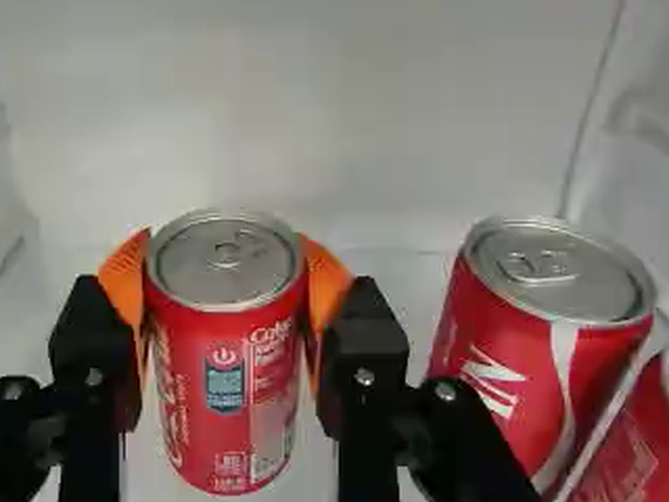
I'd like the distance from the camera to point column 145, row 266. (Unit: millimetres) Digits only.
138
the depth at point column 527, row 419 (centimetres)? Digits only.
19
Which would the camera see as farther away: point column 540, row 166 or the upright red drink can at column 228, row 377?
point column 540, row 166
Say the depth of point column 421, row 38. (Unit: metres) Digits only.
0.29
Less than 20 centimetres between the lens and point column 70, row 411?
yes
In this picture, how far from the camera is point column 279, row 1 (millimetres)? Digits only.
266
